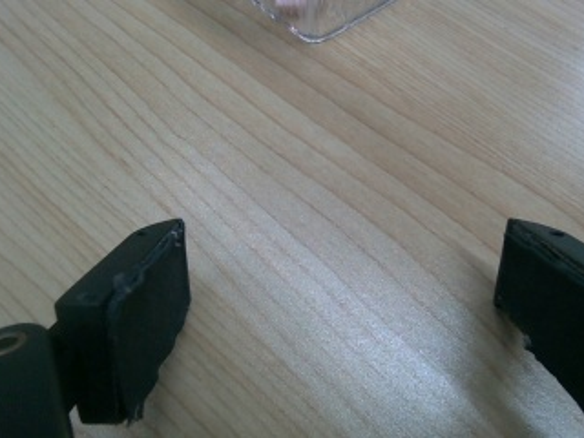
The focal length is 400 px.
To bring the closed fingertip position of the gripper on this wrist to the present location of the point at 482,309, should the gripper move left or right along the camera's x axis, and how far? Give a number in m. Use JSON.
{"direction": "right", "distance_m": 0.036}

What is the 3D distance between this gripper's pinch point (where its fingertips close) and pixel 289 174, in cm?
2.6

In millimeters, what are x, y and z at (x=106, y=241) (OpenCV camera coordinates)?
(-52, 6, 113)

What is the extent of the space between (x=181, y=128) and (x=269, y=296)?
6.5 centimetres

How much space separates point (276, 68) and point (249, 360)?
0.101 metres

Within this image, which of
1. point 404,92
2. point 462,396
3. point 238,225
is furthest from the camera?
point 404,92

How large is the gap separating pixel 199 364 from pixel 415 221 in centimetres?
6.9

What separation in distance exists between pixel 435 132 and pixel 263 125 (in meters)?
0.056

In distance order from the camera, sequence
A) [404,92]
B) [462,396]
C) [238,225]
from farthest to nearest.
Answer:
[404,92]
[238,225]
[462,396]

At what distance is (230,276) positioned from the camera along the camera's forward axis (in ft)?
0.350

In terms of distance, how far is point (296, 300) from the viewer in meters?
0.103

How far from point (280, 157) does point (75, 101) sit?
0.251 ft

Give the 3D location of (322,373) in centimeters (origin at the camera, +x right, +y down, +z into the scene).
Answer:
(0.7, 3.7, 9.4)

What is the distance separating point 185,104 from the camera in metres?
0.137

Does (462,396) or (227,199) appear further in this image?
(227,199)

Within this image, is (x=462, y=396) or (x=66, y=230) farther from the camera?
(x=66, y=230)

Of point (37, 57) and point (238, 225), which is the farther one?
point (37, 57)

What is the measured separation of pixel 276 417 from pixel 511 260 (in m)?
0.062

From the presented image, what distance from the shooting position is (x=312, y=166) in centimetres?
12.2

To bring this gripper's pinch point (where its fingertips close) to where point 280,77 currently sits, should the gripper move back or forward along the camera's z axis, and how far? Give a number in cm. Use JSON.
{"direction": "forward", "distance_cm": 3.0}

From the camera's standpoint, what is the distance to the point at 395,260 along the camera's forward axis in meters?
0.107

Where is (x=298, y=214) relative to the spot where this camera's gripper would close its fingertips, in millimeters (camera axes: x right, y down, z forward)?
(-11, -8, 3)

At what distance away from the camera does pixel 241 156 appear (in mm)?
126

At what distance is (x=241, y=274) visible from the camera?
4.21 inches

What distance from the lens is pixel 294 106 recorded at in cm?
13.5

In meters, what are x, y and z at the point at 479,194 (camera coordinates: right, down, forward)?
(0.056, -0.007, 0.115)

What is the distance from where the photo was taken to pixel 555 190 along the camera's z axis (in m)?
0.115
